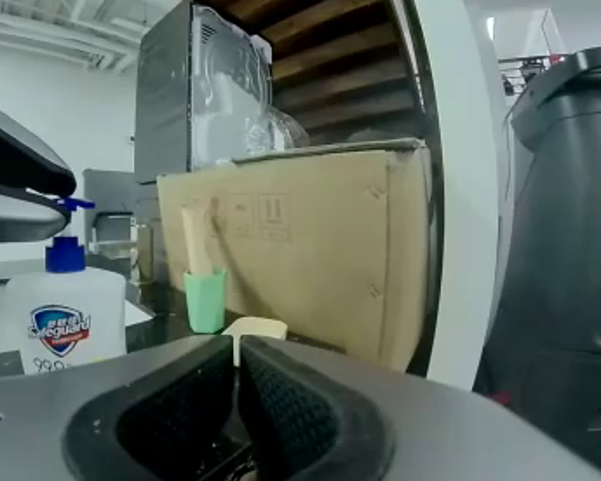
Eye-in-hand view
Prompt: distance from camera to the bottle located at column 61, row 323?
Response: It's about 5.1 in away.

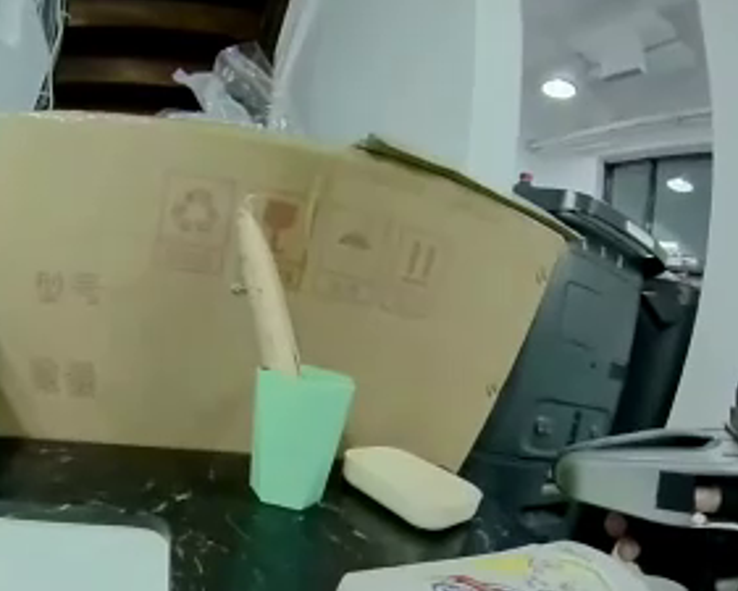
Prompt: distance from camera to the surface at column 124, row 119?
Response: It's about 10.0 in away.

